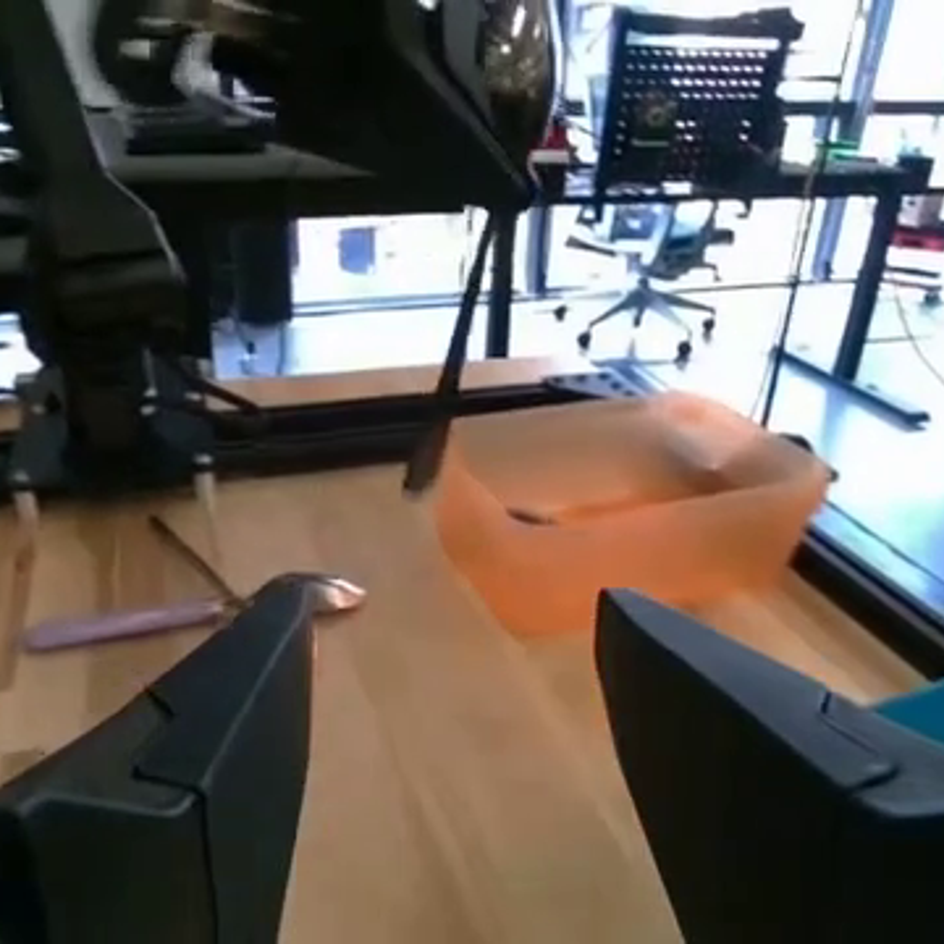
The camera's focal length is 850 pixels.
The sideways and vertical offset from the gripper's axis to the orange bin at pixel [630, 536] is 10.3 cm right and 11.8 cm down.
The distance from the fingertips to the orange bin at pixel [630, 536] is 32.1 cm.
